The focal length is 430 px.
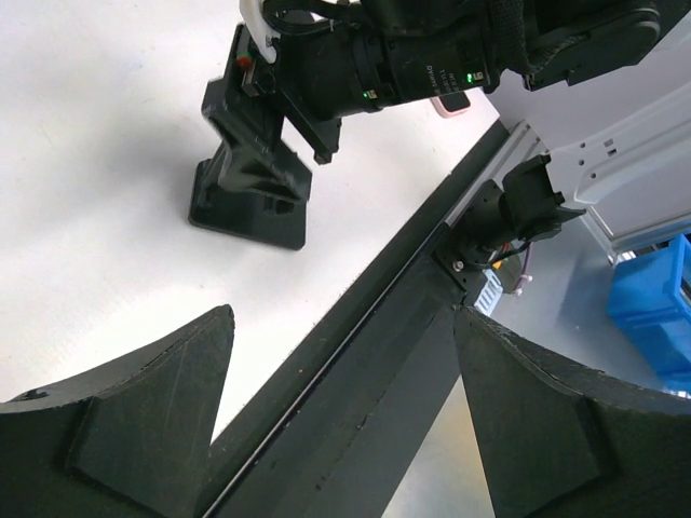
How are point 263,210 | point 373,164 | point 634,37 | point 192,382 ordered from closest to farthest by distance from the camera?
point 192,382
point 634,37
point 263,210
point 373,164

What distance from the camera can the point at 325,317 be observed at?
0.431 metres

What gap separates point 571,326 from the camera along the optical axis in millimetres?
650

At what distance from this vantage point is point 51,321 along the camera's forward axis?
1.005ft

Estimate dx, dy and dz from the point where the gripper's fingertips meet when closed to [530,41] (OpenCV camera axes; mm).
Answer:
(89, -125, 51)

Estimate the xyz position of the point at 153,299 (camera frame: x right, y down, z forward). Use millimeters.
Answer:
(-160, 28, 348)

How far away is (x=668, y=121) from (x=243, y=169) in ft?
1.209

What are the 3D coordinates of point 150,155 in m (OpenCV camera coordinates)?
(-0.179, -0.100, 0.382)

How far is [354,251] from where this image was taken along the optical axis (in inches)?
18.66

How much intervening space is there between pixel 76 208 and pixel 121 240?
0.041 m

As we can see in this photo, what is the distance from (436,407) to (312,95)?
354mm

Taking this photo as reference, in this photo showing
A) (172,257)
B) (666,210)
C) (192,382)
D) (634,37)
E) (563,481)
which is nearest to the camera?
(563,481)

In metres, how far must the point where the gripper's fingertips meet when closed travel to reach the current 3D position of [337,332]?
0.288

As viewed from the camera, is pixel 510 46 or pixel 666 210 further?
pixel 666 210

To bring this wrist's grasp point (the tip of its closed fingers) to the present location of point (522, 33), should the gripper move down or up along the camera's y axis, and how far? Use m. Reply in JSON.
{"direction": "up", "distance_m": 0.126}

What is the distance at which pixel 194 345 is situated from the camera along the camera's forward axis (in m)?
0.112

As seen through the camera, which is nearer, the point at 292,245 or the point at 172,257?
the point at 172,257

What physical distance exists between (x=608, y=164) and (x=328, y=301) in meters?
0.307

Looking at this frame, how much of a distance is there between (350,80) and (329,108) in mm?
24

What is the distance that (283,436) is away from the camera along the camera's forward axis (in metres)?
0.369

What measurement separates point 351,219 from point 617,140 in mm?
276

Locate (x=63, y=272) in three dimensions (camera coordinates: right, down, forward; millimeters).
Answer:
(-217, 5, 319)

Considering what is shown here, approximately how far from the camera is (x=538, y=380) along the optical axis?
0.083 m

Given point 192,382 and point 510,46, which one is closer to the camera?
point 192,382

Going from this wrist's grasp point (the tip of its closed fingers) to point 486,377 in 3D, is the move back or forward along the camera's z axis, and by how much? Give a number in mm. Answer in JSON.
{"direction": "back", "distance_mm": 36}

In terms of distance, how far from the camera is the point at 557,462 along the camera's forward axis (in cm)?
7.5

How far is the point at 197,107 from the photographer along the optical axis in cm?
42.2
